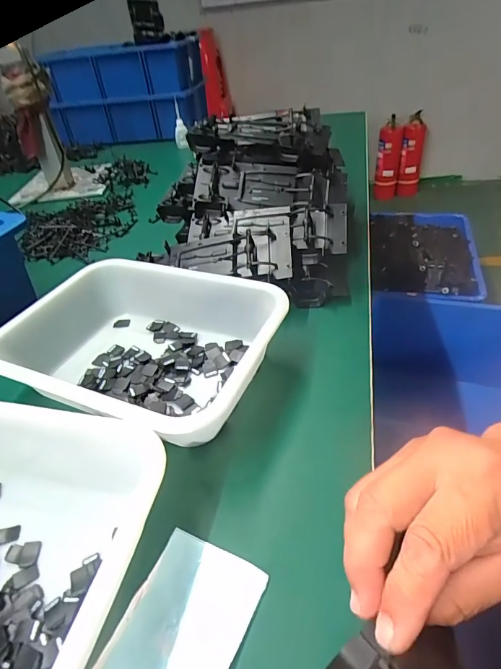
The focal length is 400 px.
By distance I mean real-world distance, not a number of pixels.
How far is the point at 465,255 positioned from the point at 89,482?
138.3 centimetres

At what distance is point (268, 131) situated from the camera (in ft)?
1.832

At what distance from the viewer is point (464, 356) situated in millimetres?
1163

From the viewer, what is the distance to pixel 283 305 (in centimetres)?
36.4

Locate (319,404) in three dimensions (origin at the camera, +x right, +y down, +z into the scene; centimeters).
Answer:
(6.1, 6.2, 35.5)

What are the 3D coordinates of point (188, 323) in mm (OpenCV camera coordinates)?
(-70, -13, 451)

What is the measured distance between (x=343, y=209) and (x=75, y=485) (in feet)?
1.297

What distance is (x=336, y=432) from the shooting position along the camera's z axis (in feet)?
1.080

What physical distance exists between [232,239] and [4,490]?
33.0 cm

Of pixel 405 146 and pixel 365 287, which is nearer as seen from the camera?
pixel 365 287

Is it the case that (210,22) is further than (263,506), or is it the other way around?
(210,22)

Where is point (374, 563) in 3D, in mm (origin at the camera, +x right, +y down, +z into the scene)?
(53, 98, 173)

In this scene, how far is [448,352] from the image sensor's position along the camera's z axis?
117.5 centimetres

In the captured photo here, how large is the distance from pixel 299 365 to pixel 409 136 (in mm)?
2534

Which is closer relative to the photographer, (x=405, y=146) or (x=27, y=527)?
(x=27, y=527)

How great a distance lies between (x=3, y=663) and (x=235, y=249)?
39.1cm

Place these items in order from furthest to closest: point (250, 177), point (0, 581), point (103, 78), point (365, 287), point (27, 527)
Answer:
point (103, 78)
point (250, 177)
point (365, 287)
point (27, 527)
point (0, 581)

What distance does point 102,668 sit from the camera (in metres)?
0.222

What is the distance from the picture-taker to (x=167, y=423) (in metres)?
0.277

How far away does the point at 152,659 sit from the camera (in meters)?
0.224

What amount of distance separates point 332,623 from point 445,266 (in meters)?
1.275

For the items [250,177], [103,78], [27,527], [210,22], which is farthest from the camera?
[210,22]

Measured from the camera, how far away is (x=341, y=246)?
0.458 metres
